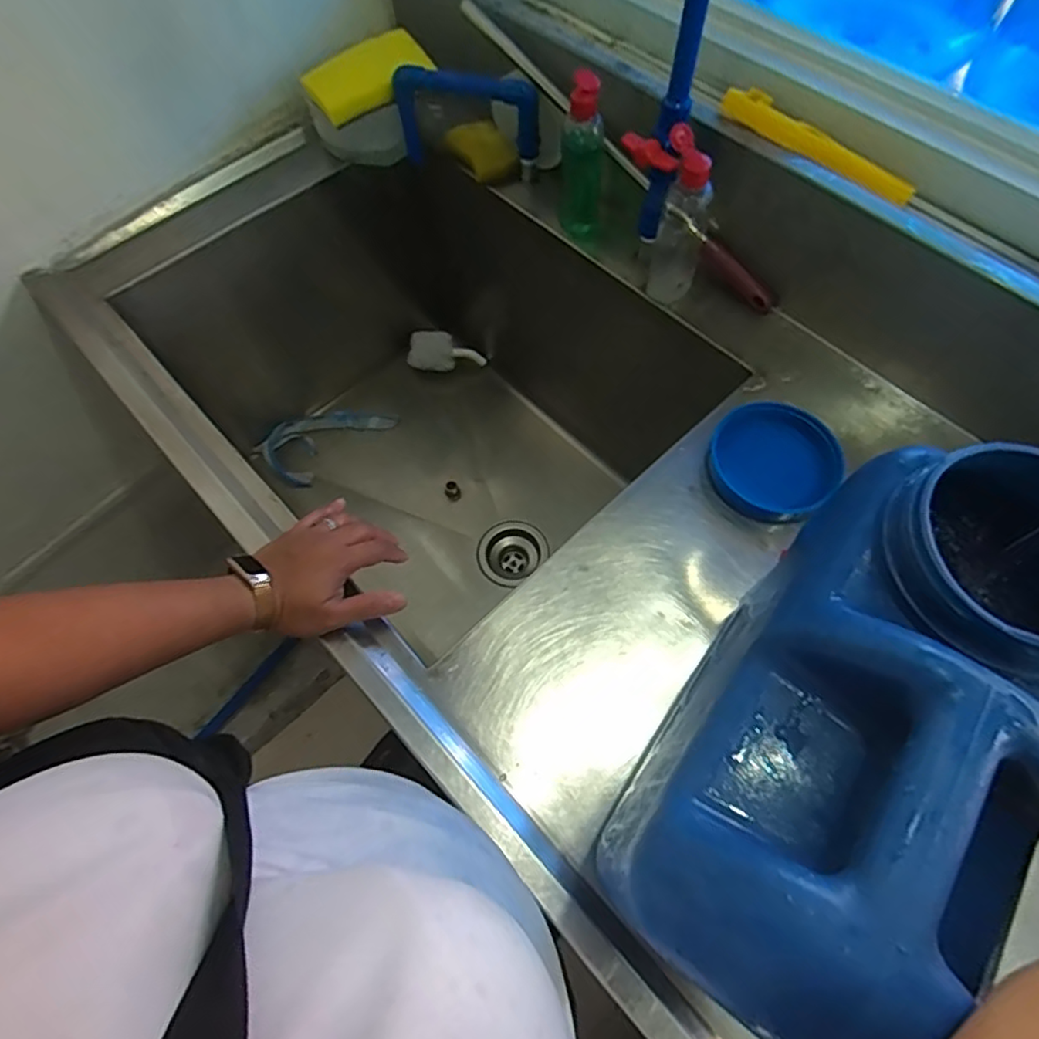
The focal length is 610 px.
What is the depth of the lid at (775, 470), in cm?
60.7
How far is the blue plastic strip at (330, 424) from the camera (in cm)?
108.1
